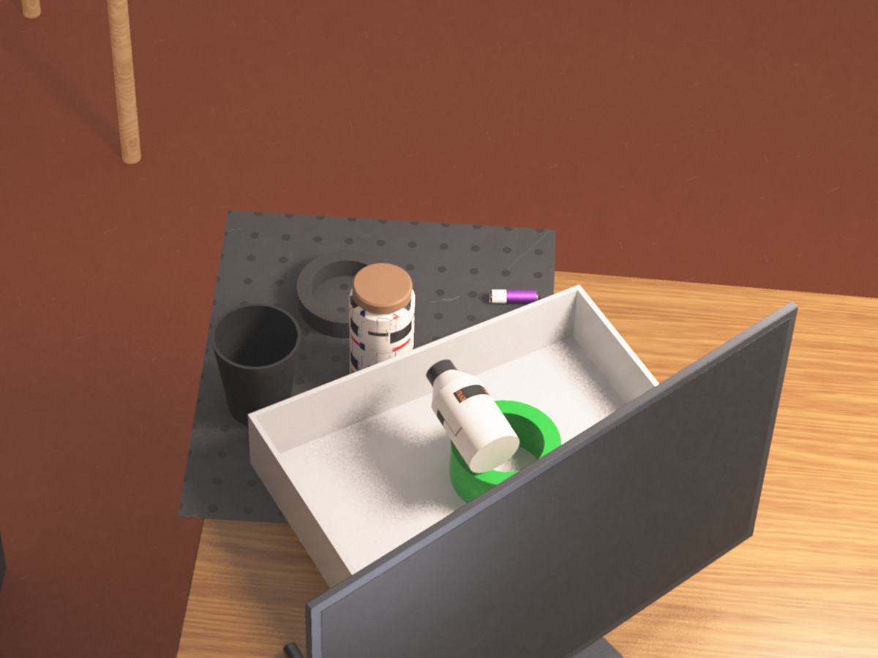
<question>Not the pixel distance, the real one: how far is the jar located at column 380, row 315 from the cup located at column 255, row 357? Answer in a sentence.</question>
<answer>The distance separating the jar located at column 380, row 315 and the cup located at column 255, row 357 is roughly 0.16 meters.</answer>
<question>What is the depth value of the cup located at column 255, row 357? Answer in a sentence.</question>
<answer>From where the picture was taken, the cup located at column 255, row 357 is about 2.49 meters away.</answer>
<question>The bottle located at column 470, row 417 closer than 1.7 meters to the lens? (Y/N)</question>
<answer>N</answer>
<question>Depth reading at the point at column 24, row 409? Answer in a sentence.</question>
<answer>Looking through the camera, the point at column 24, row 409 is about 3.33 meters away.</answer>
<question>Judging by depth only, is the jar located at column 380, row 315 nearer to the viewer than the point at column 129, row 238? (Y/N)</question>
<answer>Y</answer>
